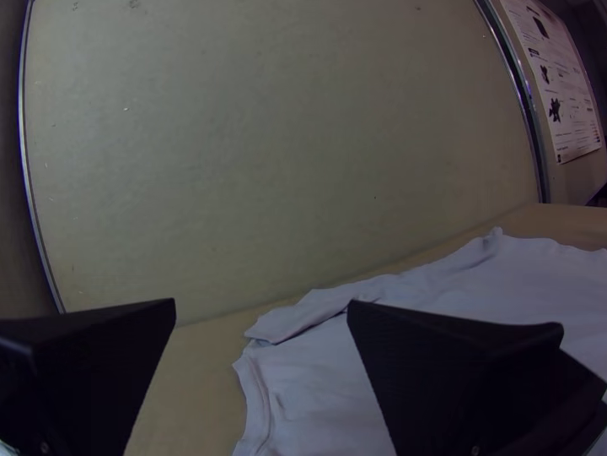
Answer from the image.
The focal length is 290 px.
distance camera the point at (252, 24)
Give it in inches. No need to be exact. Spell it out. twenty inches
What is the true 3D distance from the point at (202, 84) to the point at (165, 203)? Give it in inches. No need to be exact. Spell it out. ten inches
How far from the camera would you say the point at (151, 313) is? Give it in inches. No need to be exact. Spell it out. three inches
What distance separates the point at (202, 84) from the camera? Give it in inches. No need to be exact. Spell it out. twenty inches
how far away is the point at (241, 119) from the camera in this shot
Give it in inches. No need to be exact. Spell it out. twenty-one inches
